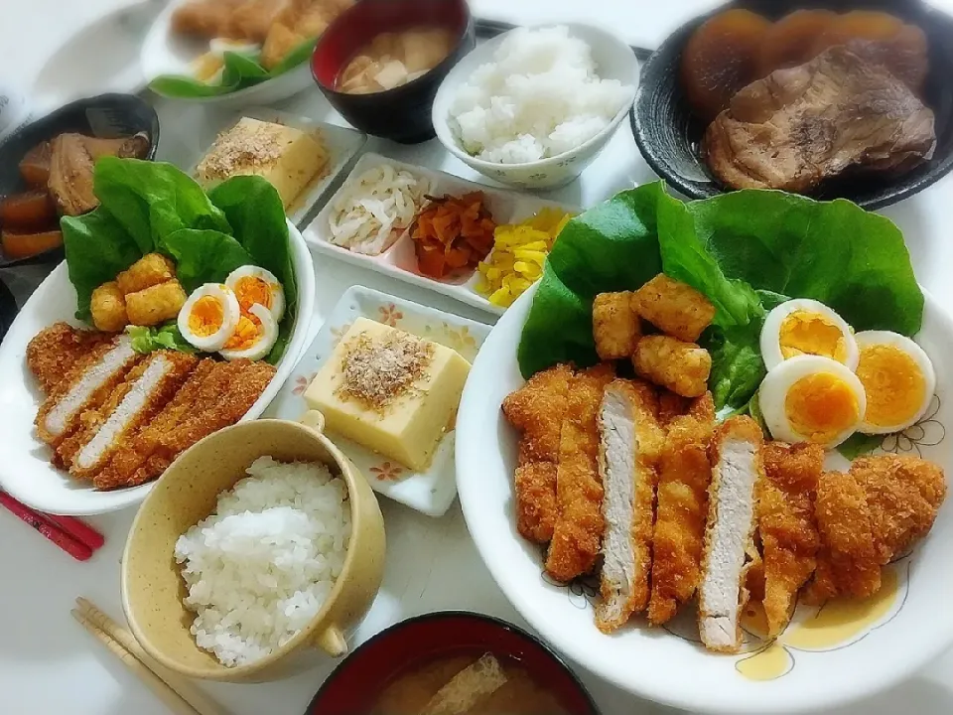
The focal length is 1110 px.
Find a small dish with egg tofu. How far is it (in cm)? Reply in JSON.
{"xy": [401, 415], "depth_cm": 50.6}
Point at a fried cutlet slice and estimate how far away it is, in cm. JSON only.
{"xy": [627, 499], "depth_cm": 45.3}
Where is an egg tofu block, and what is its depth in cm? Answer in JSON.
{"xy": [390, 391], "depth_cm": 51.4}
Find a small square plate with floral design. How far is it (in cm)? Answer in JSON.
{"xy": [368, 461], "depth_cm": 52.1}
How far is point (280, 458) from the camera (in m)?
0.497
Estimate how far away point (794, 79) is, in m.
0.562
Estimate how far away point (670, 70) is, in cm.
58.6
